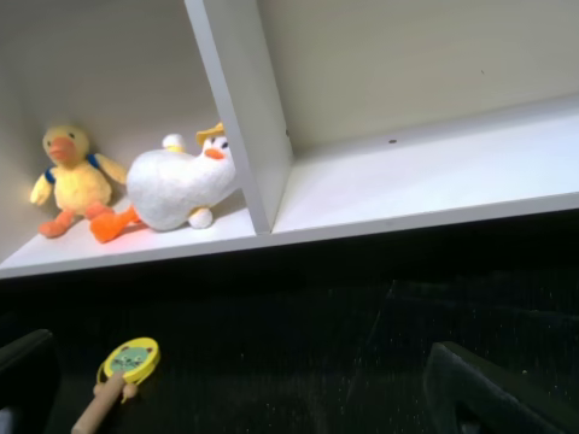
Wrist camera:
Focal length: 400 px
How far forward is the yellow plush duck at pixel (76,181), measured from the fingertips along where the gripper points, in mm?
349 mm
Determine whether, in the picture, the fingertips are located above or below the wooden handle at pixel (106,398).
above
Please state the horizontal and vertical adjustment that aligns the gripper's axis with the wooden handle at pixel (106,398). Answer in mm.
left: 115 mm; down: 199 mm
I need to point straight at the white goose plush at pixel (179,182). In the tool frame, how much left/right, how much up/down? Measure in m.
left: 0.066 m; down: 0.063 m
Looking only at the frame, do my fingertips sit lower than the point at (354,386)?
no
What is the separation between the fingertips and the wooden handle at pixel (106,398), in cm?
26.6 cm
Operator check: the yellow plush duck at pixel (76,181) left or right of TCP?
left
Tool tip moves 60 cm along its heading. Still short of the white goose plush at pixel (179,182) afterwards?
no
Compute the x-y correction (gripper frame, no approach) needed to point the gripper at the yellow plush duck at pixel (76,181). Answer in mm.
left: 206 mm; down: 104 mm
